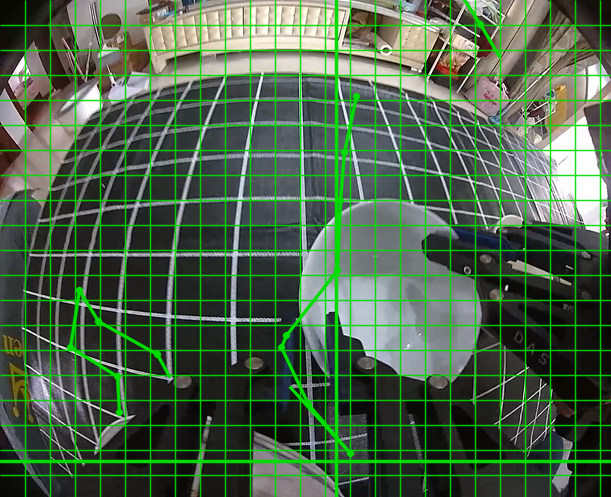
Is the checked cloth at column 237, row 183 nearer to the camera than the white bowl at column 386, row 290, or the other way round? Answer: the white bowl
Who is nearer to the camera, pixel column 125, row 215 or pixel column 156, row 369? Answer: pixel column 156, row 369
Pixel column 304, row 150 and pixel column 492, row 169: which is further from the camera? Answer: pixel column 492, row 169
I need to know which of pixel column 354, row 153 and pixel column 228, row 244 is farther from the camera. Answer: pixel column 354, row 153
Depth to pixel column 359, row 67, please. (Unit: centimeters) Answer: 100.7 cm
